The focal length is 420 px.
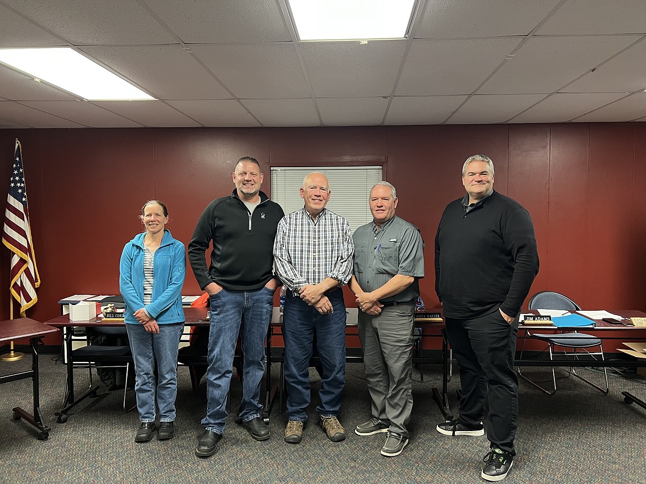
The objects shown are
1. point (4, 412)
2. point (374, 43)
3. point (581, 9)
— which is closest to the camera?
point (581, 9)

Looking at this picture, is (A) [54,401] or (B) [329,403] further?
(A) [54,401]

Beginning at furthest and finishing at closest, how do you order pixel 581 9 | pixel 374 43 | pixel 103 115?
pixel 103 115 → pixel 374 43 → pixel 581 9

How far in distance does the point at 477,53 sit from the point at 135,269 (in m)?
2.85

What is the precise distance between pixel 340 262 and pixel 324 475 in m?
1.37

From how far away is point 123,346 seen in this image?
12.4ft

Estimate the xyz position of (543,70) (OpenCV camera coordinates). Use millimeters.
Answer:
(1692, -1317, 3229)

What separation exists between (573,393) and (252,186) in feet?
11.6

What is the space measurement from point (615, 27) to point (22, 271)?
20.2 ft

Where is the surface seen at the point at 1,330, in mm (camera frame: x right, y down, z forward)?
(-2303, 632, 3014)

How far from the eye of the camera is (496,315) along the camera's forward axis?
262 cm

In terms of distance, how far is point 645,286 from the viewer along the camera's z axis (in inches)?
200

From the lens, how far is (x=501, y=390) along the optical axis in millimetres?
2635

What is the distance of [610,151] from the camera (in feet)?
16.4

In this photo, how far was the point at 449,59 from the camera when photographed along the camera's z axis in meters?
3.02

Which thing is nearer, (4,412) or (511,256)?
(511,256)

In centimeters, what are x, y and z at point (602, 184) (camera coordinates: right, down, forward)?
(335, -69, 505)

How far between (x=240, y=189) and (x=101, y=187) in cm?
319

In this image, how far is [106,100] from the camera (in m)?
4.00

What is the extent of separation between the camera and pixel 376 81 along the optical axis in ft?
11.5

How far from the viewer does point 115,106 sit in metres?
4.24

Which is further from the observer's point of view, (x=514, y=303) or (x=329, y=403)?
(x=329, y=403)

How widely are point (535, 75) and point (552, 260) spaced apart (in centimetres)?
261
